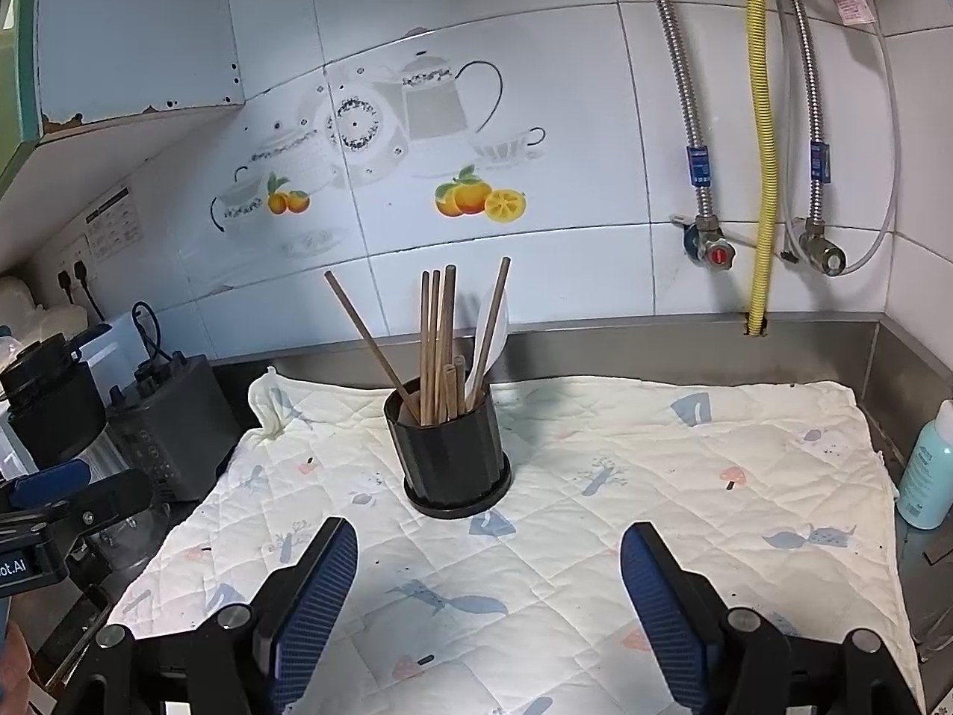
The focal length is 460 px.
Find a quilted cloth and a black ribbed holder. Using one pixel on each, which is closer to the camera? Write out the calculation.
Quilted cloth: pixel (485, 706), depth ≈ 27.1 cm
Black ribbed holder: pixel (456, 463), depth ≈ 41.6 cm
Comparison: 27.1 < 41.6
Answer: quilted cloth
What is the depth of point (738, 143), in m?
0.374
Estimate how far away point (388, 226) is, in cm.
50.6
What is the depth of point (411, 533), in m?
0.435
